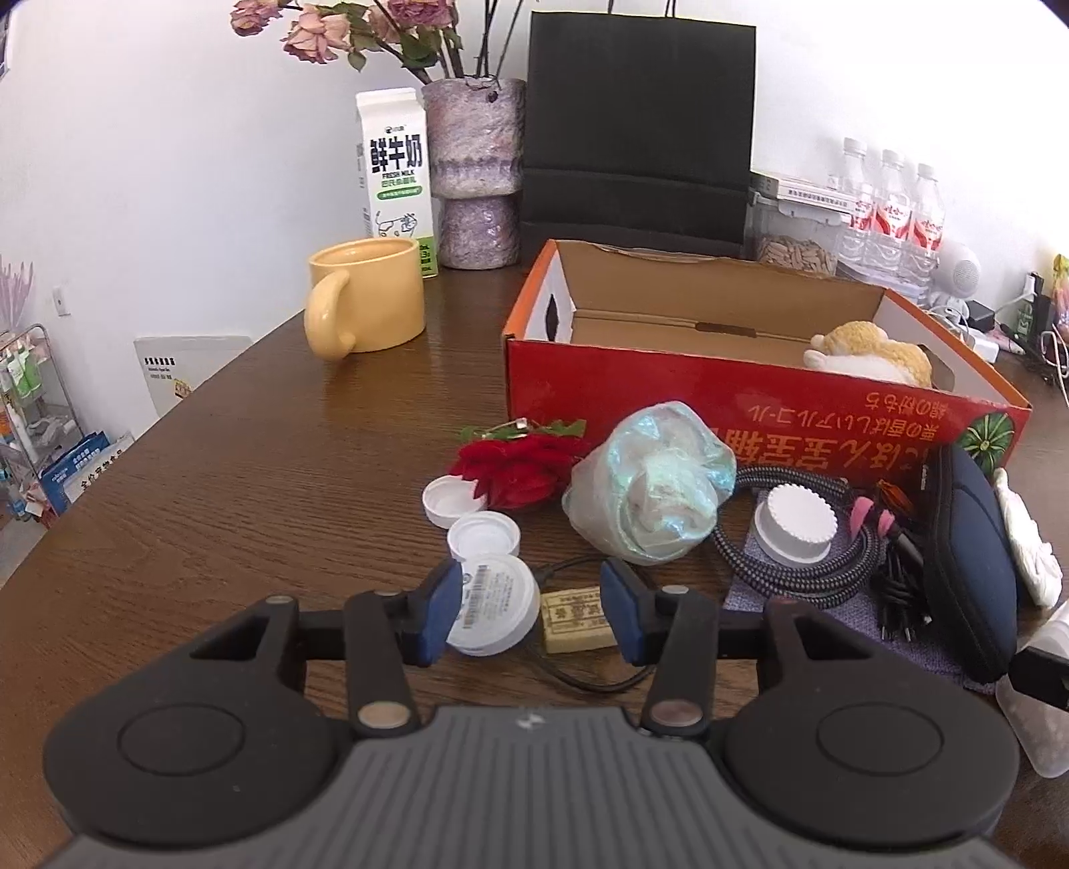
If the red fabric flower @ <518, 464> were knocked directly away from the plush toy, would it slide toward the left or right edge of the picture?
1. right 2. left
2.
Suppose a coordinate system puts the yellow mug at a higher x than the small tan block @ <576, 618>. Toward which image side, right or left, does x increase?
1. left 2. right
1.
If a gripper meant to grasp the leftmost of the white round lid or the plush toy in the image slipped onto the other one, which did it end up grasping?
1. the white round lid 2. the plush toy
2.
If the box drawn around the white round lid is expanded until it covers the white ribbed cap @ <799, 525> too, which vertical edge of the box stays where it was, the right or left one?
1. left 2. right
1.
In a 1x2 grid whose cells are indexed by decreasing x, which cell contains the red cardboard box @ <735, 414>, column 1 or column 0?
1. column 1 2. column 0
2.
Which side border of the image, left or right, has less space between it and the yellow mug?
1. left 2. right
1.
